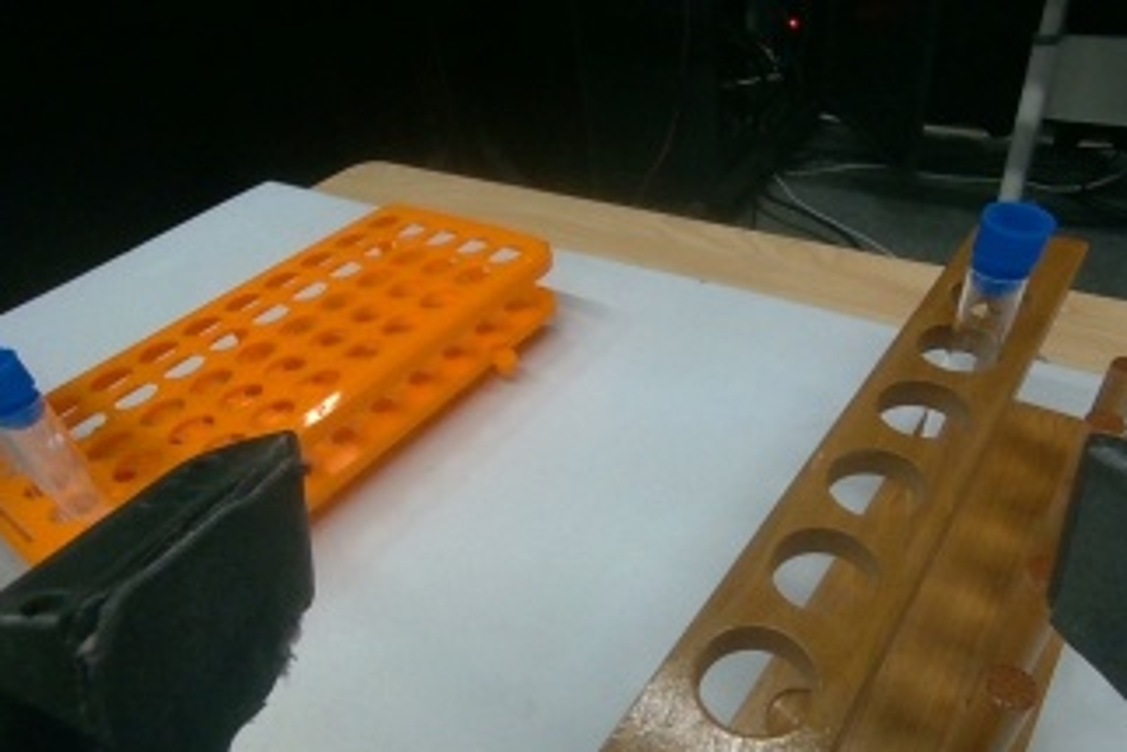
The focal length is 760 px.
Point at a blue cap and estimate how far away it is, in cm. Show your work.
Pixel: (1016, 225)
Edge pixels: (1015, 204), (1015, 281)
Size in the image = 281 - 204 = 77 px
True size ~ 1.9 cm
Depth = focal length * true size / size in the image = 760 * 1.9 / 77 = 18.8 cm
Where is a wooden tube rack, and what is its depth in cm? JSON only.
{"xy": [866, 743], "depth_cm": 20.1}
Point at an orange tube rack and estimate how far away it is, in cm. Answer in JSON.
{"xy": [341, 344], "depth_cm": 32.0}
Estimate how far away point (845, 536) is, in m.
0.168
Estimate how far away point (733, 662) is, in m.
0.240
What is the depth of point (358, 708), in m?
0.244
